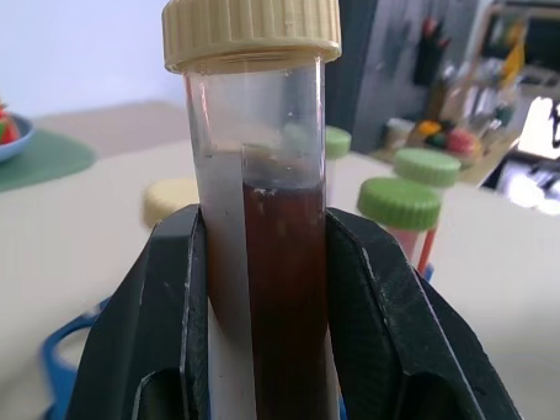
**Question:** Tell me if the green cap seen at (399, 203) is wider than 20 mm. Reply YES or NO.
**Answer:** YES

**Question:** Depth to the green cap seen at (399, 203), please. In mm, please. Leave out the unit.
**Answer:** 210

